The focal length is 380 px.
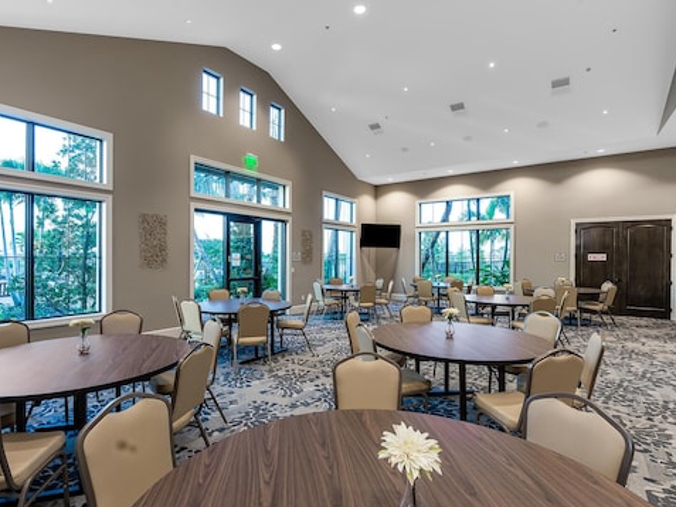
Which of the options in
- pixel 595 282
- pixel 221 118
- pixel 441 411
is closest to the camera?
pixel 441 411

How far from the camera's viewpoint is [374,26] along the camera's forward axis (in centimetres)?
669

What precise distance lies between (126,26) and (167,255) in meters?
3.65

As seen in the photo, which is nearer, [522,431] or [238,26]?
[522,431]

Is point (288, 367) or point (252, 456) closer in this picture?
point (252, 456)

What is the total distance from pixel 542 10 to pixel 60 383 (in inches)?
299

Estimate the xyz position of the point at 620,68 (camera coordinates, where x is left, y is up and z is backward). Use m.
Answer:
(-4.91, 3.23, -6.96)

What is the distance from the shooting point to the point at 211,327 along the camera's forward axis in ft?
11.1

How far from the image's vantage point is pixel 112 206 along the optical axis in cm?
586

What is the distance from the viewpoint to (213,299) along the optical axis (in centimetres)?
675

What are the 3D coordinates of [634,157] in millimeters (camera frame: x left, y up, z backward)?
(-7259, 2351, -9786)

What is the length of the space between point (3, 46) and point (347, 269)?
30.7 feet

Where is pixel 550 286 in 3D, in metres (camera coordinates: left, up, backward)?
(-5.73, -0.91, -10.61)

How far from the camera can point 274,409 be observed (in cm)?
377

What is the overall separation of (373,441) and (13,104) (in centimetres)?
619

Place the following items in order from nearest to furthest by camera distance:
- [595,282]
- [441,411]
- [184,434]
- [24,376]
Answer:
[24,376] → [184,434] → [441,411] → [595,282]

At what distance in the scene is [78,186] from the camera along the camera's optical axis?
17.9 feet

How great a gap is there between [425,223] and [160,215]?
8603mm

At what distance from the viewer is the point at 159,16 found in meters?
5.63

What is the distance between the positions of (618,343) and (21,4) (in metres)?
10.2

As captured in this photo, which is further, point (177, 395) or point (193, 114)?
point (193, 114)

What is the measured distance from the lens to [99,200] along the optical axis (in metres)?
5.77

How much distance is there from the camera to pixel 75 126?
5.45 metres
